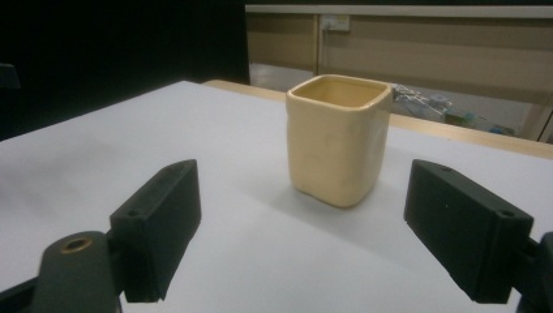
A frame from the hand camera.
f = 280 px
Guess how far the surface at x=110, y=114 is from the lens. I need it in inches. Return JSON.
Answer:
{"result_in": 20.9}
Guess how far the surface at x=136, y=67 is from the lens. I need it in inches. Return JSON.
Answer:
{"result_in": 42.7}
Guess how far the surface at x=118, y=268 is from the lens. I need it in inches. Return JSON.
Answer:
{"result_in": 2.5}
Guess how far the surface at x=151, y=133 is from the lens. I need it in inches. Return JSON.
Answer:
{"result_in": 18.0}
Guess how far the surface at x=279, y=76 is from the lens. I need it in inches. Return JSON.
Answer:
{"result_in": 90.0}
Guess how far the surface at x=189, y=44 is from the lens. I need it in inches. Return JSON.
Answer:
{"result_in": 49.0}
